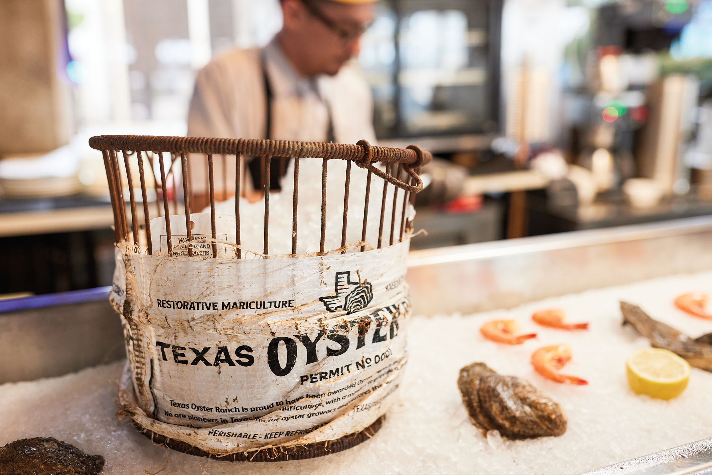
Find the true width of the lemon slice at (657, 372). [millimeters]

62 millimeters

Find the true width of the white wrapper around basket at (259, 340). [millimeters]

222 millimeters

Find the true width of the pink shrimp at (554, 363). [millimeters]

41 millimeters

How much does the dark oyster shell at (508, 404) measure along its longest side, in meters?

0.11 meters

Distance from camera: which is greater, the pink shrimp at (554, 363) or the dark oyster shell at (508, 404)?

the pink shrimp

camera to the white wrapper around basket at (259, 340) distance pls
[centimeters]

54 centimeters

